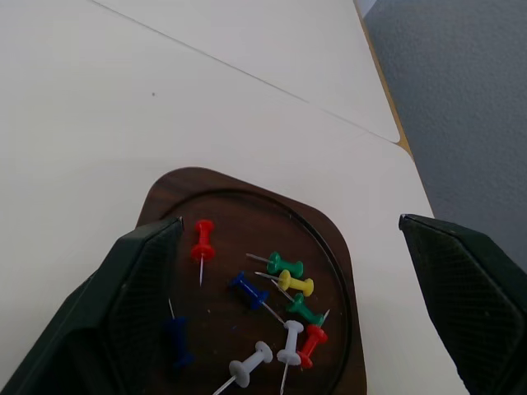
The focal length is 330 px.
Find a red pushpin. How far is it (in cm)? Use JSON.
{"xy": [202, 251], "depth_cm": 14.4}
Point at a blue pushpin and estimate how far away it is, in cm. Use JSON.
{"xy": [258, 296], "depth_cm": 15.5}
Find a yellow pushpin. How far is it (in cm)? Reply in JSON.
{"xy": [286, 281], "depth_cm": 16.2}
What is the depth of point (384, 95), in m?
0.346
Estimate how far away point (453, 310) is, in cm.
7.5
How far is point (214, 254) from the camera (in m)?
0.153
